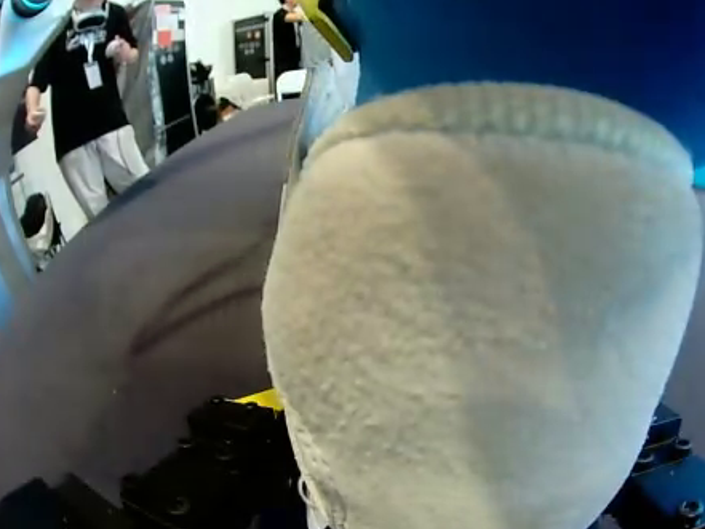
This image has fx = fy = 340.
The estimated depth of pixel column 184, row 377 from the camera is 15.2 cm.
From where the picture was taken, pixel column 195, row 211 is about 31.0 cm away.
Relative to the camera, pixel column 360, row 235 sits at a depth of 4.8 cm.
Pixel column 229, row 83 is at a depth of 368.9 cm.
